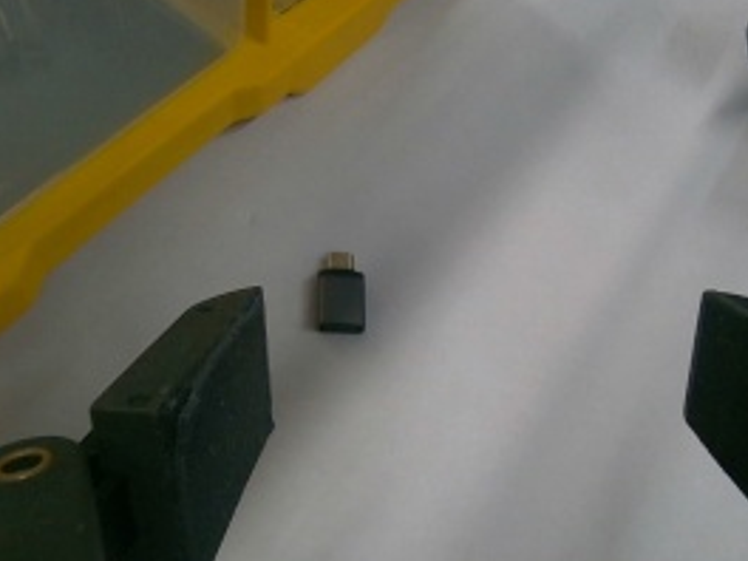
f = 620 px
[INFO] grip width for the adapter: 1.4 cm.
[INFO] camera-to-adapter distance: 18.6 cm.
